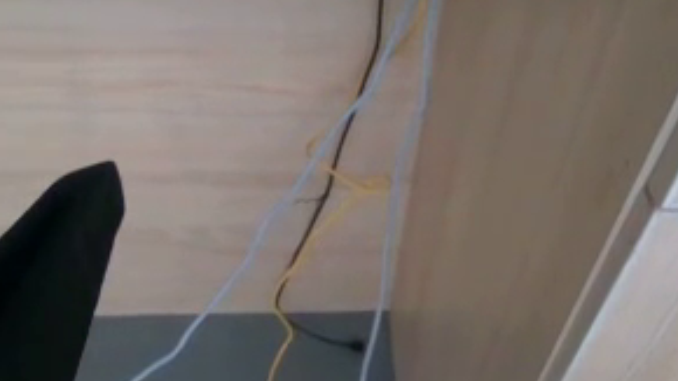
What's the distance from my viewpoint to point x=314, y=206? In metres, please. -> 1.036
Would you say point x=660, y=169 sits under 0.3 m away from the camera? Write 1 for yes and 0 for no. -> 0
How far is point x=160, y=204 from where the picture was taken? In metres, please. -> 1.031
